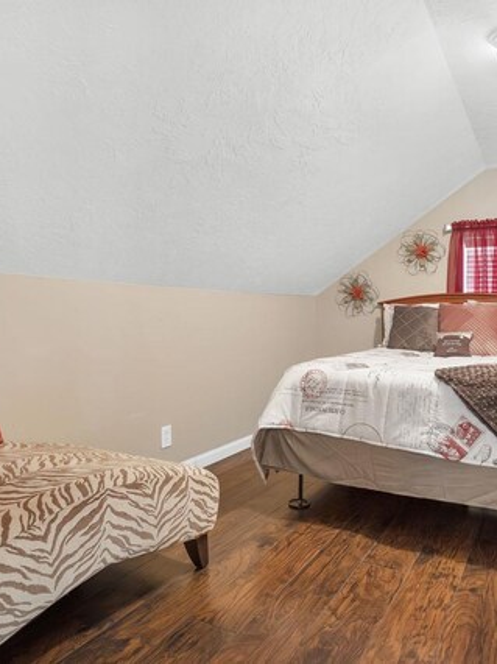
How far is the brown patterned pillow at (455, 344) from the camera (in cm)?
331.1
